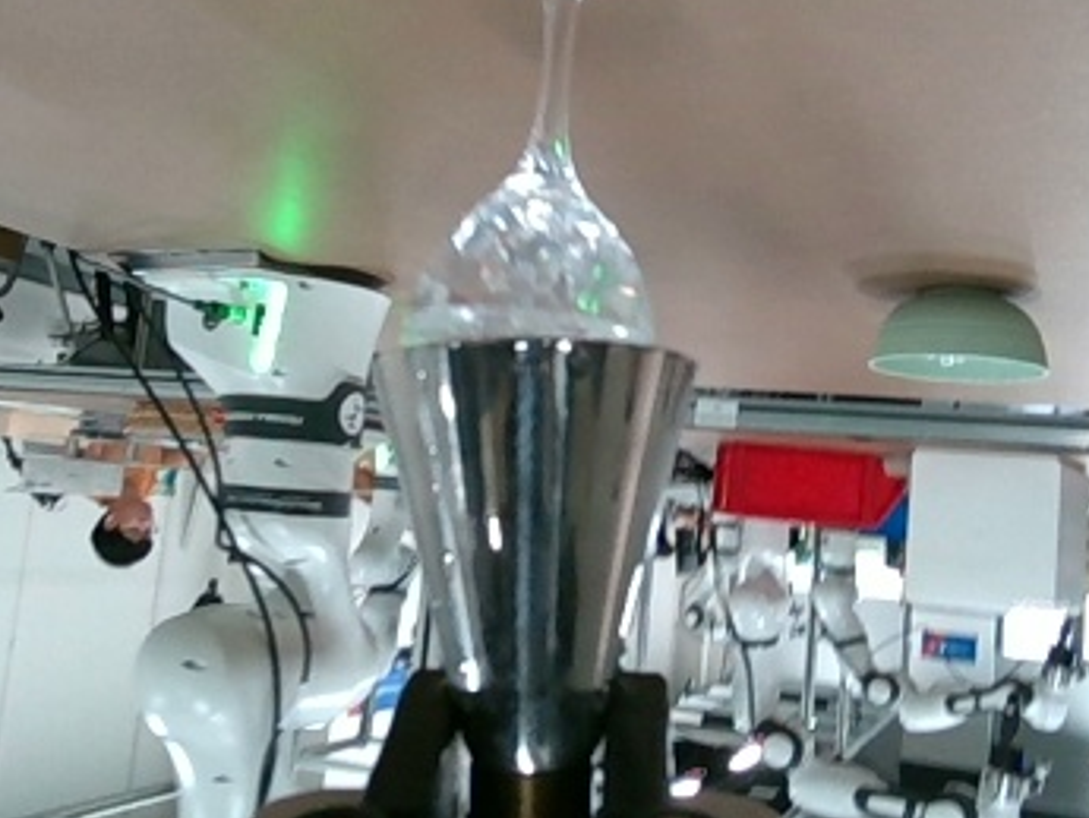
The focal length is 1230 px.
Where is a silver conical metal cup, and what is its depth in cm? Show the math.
Pixel: (531, 440)
Endpoints: (535, 339), (535, 772)
Span in the image = 772 − 339 = 433 px
True span ≈ 5.1 cm
Depth = focal length × true span ÷ span in the image = 1230 × 5.1 ÷ 433 = 14.5 cm
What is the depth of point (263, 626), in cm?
103.2
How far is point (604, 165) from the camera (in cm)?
68.1
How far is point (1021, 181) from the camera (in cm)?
64.3
